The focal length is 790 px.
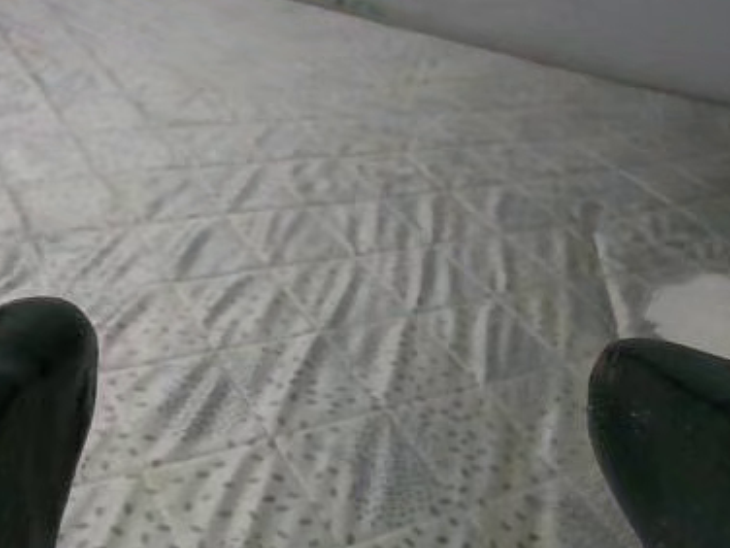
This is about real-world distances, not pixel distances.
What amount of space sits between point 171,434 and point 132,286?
17.1 cm

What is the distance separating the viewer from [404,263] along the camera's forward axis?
77.4 centimetres

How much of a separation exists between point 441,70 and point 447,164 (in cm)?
31.7

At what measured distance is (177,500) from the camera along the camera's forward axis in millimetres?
492

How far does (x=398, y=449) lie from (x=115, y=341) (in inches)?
9.13

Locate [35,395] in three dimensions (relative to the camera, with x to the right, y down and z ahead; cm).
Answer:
(-3.3, 1.2, 7.7)

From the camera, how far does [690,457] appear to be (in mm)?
83

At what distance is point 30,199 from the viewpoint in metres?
0.737

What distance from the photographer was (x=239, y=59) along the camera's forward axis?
1.117m

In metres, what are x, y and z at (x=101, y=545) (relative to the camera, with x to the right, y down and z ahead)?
(-0.157, 0.162, 0.454)

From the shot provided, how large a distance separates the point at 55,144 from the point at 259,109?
0.868 ft

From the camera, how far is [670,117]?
1.234 m

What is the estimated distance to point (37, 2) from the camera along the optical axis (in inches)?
45.44

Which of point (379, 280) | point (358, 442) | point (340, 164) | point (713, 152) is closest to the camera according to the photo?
point (358, 442)

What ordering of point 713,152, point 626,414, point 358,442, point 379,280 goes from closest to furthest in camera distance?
point 626,414
point 358,442
point 379,280
point 713,152

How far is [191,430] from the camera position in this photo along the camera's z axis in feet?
1.781

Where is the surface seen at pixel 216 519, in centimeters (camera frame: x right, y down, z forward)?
(-9.4, 15.5, 48.7)

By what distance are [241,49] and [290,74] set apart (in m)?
0.099

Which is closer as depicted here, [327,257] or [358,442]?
[358,442]

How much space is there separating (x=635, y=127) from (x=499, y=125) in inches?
8.93

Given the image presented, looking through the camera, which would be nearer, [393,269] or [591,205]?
[393,269]

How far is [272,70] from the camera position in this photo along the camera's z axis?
1.105 metres

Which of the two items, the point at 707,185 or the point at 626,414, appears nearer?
the point at 626,414
